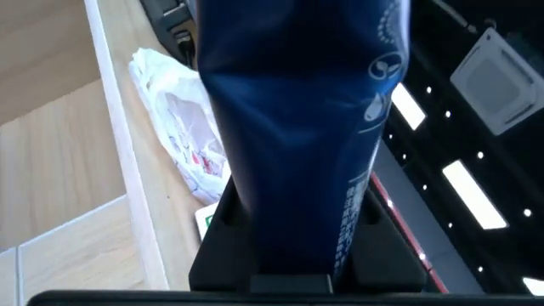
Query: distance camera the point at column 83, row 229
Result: approx. 29.1cm
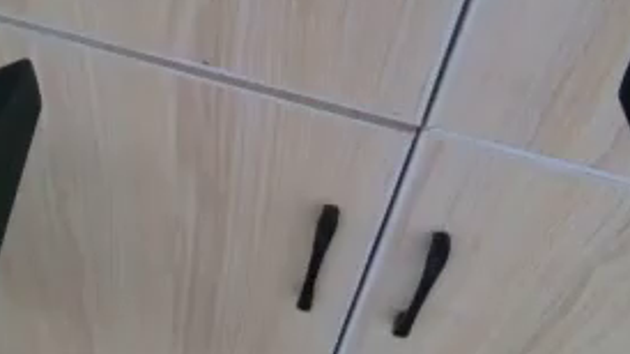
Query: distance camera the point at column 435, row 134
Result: approx. 45.2cm
